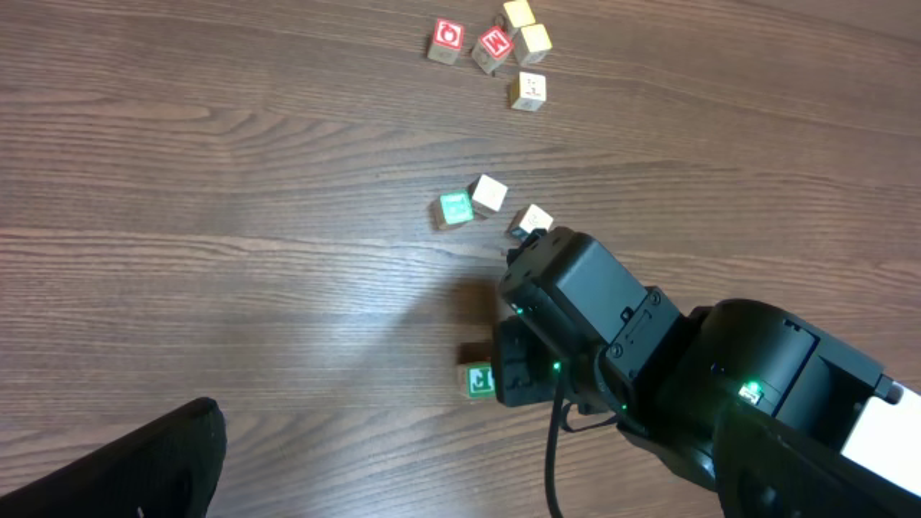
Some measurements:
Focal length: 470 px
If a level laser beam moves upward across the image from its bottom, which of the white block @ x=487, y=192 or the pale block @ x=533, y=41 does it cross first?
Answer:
the white block
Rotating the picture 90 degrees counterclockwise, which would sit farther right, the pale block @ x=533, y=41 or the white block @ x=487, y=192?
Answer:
the white block
